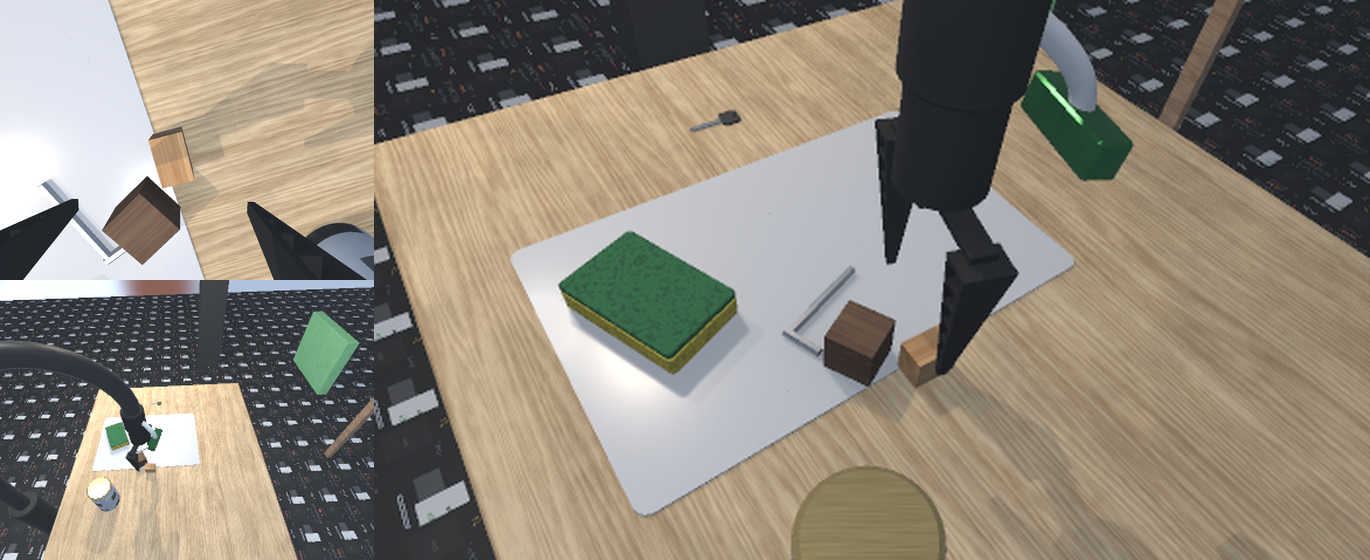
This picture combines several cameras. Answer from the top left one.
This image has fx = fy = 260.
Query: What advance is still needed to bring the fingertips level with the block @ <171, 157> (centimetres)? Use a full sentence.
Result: Looking down the gripper's axis, the fingertips are behind the block @ <171, 157> by 3.8 cm.
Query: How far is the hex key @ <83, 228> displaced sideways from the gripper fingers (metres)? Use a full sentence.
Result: In the left-right direction, the hex key @ <83, 228> is displaced from the claw by 0.073 m to the left.
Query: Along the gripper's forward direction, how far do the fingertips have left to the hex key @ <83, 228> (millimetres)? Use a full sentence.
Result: The gripper's remaining advance to be level with the hex key @ <83, 228> is 60 mm.
